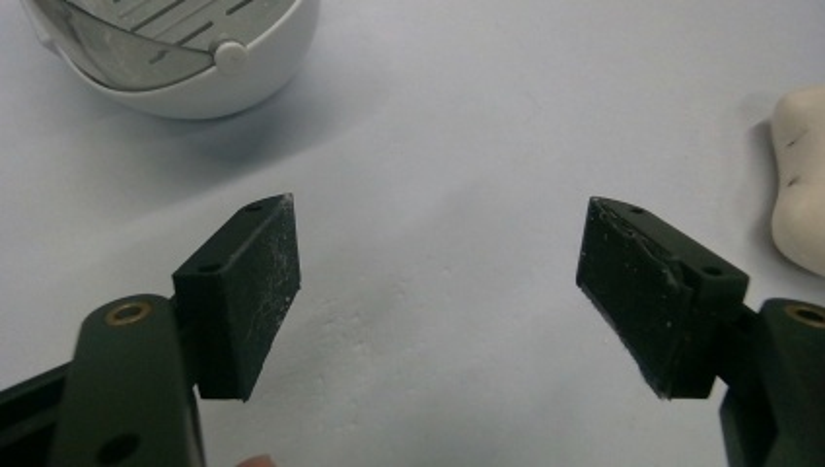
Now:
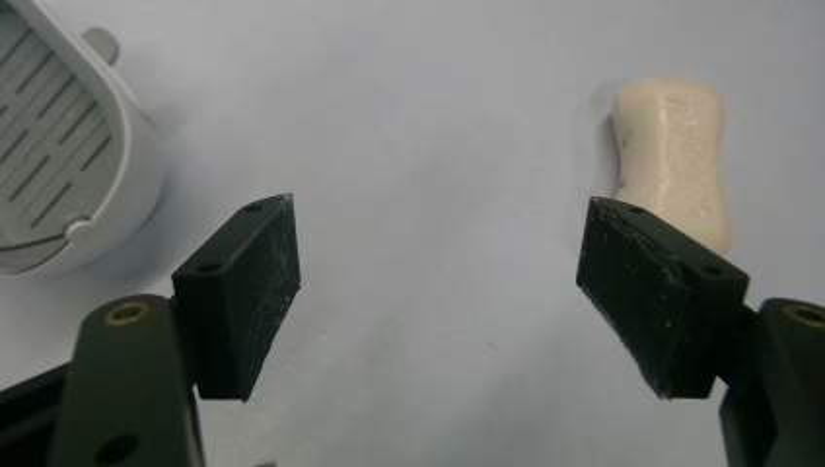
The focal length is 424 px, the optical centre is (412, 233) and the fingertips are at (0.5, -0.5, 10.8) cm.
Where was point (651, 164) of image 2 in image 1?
[821, 163]
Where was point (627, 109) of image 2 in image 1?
[799, 112]
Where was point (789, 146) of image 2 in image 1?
out of view
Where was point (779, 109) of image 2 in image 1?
out of view
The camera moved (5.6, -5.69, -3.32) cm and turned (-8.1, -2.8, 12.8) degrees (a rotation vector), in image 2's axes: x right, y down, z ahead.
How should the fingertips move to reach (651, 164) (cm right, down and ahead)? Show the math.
Match in image 1: (821, 163)
Lens distortion: small
With the camera's turn undone = (821, 163) rotated by (8.1, 2.8, -12.8) degrees = (850, -8)
Shift in x = 850 - 651 = 199 px
Pixels from centre = 850 - 412 = 438 px
Depth = (focal length * move right - pixels from centre * move ahead) / shift = (424 * 5.6 - 438 * (-3.32)) / 199 = (2374.4 - (-1454.16)) / 199 = 3828.56 / 199 = 19.2 cm
Right of the camera = (x - centre x) * depth / focal length = (651 - 412) * 19.2 / 424 = 10.8 cm
Down from the camera = (y - centre y) * depth / focal length = (164 - 233) * 19.2 / 424 = -3.1 cm
From the fingertips = (right, down, depth) - fingertips = (10.8, -3.1, 19.2) - (0.5, -0.5, 10.8) = (10.3, -2.6, 8.4) cm
Between the fingers? no
